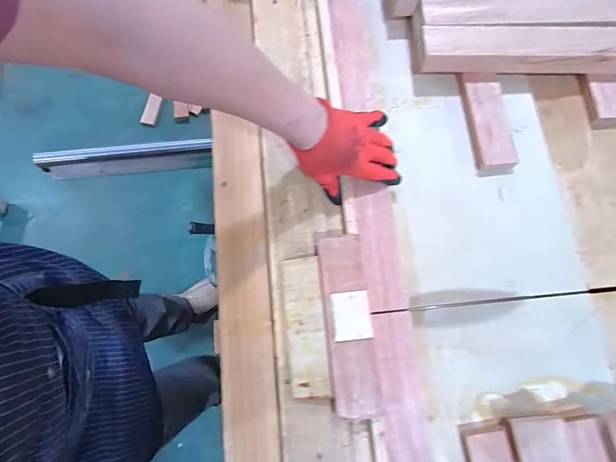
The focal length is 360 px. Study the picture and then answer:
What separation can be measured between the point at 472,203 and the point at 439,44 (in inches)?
9.97

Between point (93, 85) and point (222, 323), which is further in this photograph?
point (93, 85)

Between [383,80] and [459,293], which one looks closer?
[459,293]

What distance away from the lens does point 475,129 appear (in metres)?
0.566

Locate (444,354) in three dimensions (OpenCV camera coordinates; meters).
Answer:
(0.192, 0.173, 0.499)

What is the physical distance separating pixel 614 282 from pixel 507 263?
15.9 centimetres

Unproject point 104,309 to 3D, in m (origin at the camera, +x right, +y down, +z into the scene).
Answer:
(-0.310, 0.119, 0.542)

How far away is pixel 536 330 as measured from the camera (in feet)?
1.666

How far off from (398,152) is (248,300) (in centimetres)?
33.0

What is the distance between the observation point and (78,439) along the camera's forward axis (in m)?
0.450

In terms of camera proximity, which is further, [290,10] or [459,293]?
[290,10]

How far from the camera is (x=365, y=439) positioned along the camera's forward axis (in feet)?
1.494

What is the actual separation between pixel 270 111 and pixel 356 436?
405 millimetres

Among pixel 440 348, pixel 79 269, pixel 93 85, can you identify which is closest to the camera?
pixel 440 348

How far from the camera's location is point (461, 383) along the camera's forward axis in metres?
0.491

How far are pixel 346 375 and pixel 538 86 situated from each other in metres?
0.572

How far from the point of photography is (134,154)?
0.672 metres

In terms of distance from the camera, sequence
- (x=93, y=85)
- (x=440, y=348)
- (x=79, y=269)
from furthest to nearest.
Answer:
(x=93, y=85) → (x=79, y=269) → (x=440, y=348)

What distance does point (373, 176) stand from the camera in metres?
0.498

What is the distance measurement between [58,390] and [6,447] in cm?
7.0

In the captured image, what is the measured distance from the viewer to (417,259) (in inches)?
21.24

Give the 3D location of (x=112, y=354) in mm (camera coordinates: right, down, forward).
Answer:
(-296, 187, 540)

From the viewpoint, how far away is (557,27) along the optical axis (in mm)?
574
